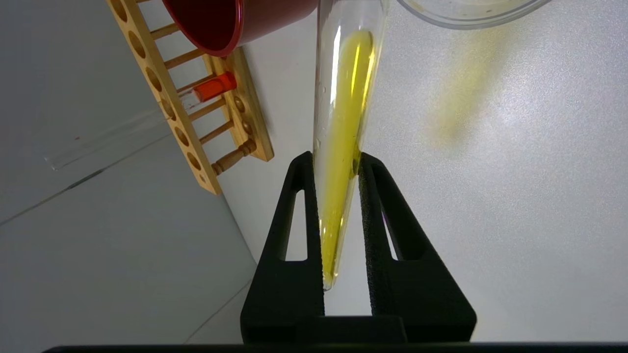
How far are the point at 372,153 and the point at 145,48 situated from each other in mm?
203

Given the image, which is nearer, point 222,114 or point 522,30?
point 522,30

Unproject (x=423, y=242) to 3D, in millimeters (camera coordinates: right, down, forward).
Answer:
(30, 19, 85)

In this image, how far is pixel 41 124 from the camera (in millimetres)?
401

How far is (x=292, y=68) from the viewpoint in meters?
0.279

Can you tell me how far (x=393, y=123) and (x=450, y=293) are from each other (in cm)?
17.8

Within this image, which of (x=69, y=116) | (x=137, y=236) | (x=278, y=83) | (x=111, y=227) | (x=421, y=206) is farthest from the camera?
(x=137, y=236)

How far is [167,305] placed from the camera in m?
0.617

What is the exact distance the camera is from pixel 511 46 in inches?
6.10

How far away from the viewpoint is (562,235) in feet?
0.624

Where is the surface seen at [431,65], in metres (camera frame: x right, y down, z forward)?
(0.072, -0.065, 0.190)

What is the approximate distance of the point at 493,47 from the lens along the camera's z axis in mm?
161

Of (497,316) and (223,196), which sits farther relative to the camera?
(223,196)

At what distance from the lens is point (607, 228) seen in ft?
0.559

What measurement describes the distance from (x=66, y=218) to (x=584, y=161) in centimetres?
57.7

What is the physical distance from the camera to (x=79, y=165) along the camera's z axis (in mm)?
446

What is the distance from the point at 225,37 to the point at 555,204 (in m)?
0.214

